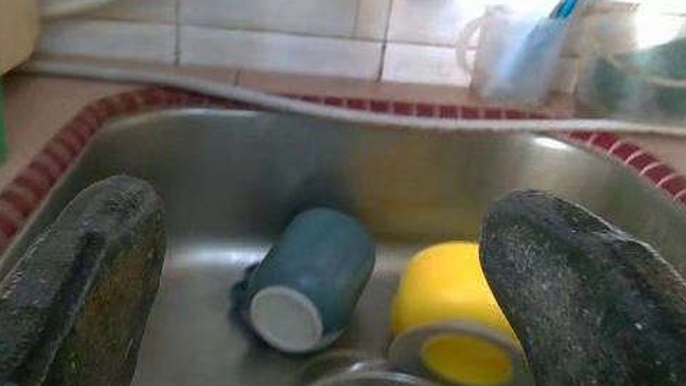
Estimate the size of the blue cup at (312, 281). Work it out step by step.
Real span ≈ 11.1 cm
Edge pixels: (263, 337), (362, 226)
Span in the image = √((362 − 263)² + (337 − 226)²) = 149 px
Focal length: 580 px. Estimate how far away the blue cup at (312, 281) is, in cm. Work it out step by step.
Distance from the camera = focal length × real span ÷ span in the image = 580 × 11.1 ÷ 149 = 43.2 cm
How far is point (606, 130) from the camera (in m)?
0.45
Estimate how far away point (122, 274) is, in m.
0.08
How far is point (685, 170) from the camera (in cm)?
39.9
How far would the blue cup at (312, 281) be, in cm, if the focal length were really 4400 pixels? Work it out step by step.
Distance from the camera = focal length × real span ÷ span in the image = 4400 × 11.1 ÷ 149 = 327.8 cm
